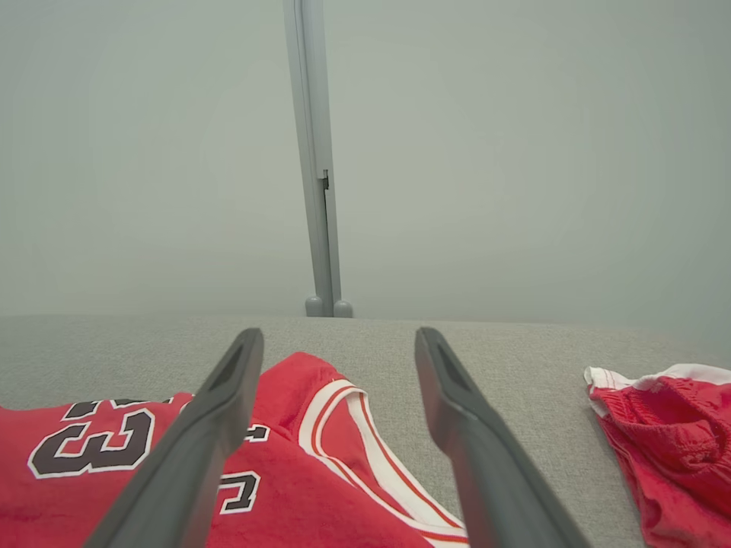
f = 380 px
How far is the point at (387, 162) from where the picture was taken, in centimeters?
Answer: That's 67.4 cm.
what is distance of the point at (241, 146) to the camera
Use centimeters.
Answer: Roughly 70.1 cm.
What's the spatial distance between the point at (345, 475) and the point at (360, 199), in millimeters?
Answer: The distance is about 548 mm.
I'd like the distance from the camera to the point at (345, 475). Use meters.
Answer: The depth is 0.222 m.
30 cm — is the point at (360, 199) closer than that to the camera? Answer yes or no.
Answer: no
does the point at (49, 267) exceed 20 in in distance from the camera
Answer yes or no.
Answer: yes
